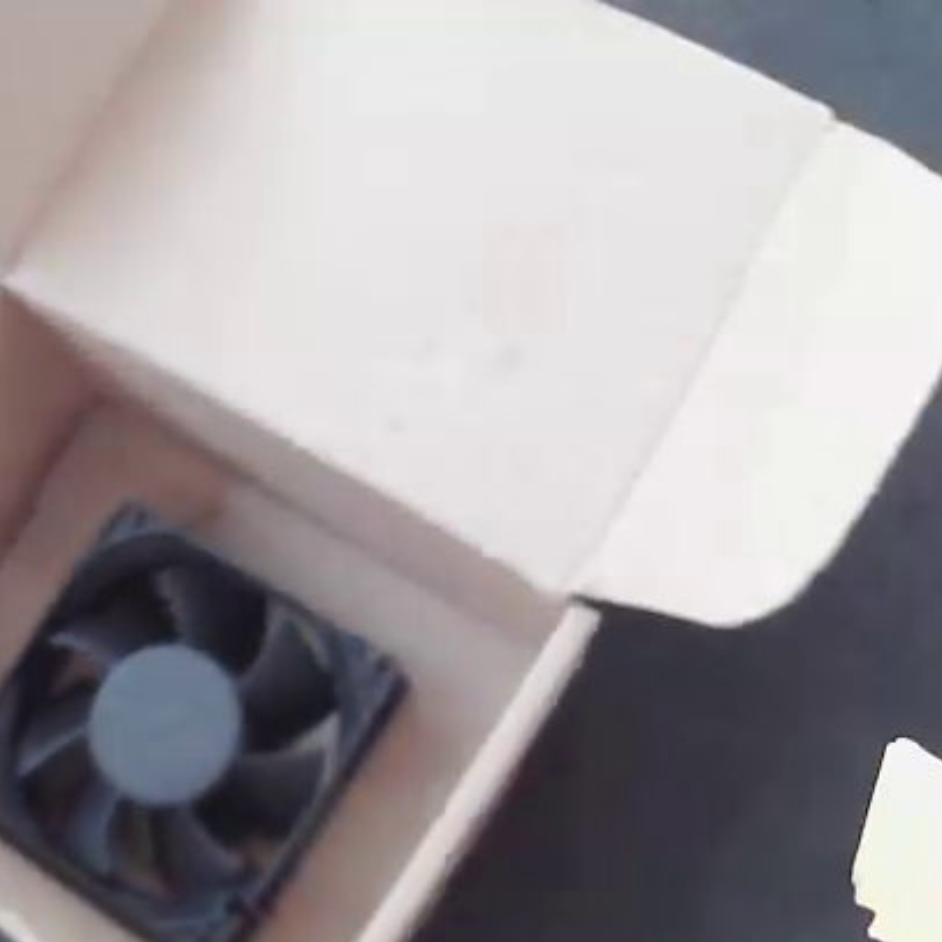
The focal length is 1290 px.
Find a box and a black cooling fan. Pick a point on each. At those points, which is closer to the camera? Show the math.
Box: at (328, 465), depth ≈ 28.4 cm
Black cooling fan: at (179, 727), depth ≈ 33.1 cm
Comparison: 28.4 < 33.1
Closer to the camera: box
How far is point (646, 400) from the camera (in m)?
0.266
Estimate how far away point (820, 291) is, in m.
0.233
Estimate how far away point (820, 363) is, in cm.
22.2
